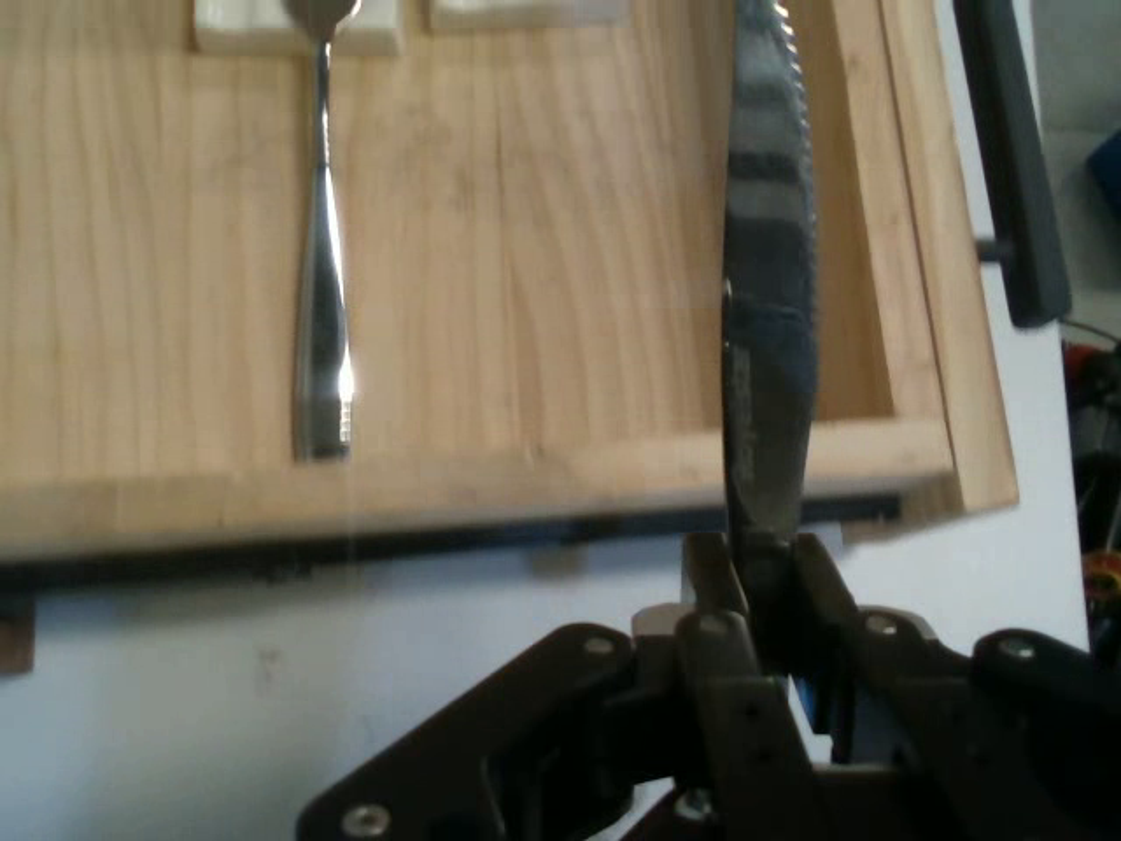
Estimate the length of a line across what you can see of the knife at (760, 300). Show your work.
Real size ~ 1.4 cm
Edges: (724, 300), (813, 300)
Apparent size = 813 - 724 = 89 px
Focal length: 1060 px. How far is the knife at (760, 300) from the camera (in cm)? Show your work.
Depth = focal length * real size / apparent size = 1060 * 1.4 / 89 = 16.7 cm
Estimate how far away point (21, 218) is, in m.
0.394
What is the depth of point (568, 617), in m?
0.378
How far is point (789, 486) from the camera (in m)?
0.174
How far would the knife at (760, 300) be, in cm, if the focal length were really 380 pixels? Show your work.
Depth = focal length * real size / apparent size = 380 * 1.4 / 89 = 6.0 cm
